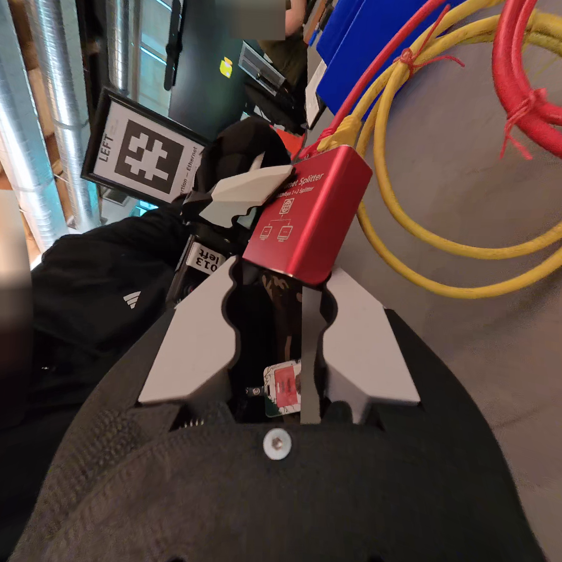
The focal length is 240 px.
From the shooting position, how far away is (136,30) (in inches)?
151.29

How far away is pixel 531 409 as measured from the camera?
11.7 centimetres

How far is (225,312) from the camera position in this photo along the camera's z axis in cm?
9.0

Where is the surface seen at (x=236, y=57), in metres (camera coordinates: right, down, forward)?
(-0.549, -2.766, 2.918)

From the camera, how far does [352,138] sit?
0.119 metres

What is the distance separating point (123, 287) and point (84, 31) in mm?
5134

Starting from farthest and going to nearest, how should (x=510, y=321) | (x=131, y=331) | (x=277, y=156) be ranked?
(x=131, y=331)
(x=277, y=156)
(x=510, y=321)

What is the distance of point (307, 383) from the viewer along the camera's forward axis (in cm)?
28.7

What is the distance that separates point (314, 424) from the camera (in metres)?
0.053

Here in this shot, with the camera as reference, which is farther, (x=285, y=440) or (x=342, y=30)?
(x=342, y=30)

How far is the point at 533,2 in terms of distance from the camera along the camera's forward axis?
0.285ft

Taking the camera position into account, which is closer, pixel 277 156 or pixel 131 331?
pixel 277 156

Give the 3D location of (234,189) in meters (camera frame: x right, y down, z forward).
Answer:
(-0.029, -0.058, 0.149)

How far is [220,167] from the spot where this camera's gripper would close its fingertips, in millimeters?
88

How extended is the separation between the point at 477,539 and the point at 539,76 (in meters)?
0.274

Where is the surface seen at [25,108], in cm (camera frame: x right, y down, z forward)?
(-259.3, -174.8, 238.9)

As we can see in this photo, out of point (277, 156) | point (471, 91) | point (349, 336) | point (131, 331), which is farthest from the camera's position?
point (131, 331)

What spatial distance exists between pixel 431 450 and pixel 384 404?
0.041 feet

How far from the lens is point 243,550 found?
0.037 metres

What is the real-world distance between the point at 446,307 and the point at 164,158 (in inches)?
31.71

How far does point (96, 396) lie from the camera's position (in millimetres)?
62

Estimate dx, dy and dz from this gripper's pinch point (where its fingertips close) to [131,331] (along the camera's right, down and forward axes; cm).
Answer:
(-21.8, 8.8, 19.0)

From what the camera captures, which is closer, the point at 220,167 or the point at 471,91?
the point at 220,167

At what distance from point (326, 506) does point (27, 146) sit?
4.073 m

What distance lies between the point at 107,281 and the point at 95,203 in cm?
532.5

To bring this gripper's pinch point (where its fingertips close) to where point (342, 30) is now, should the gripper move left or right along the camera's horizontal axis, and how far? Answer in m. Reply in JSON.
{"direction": "right", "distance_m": 0.107}

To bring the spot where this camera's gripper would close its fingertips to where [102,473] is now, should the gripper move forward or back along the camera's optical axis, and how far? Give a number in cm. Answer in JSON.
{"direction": "back", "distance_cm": 10.4}
